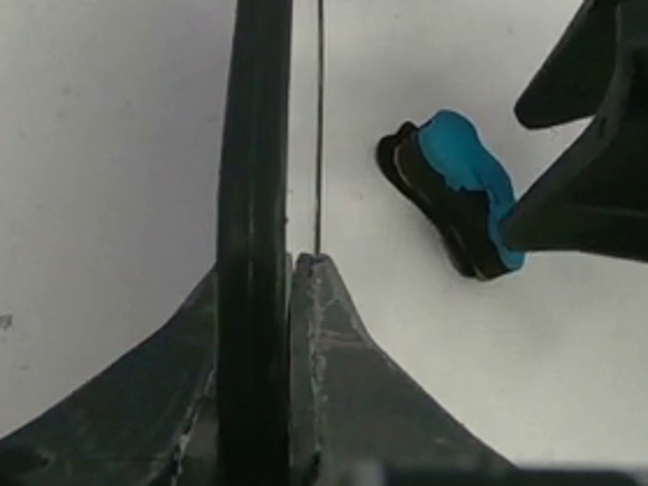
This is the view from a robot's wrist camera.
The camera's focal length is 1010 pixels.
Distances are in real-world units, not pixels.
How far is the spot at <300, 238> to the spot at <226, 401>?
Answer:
0.284 meters.
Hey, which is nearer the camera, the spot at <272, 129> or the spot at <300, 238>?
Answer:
The spot at <272, 129>.
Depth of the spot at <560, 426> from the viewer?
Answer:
0.432 meters.
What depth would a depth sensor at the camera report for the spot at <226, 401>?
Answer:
0.094 meters.
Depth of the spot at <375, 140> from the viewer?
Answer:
0.431 meters.
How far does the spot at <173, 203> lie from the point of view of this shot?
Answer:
0.345 meters.
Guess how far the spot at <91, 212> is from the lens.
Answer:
0.322 meters.
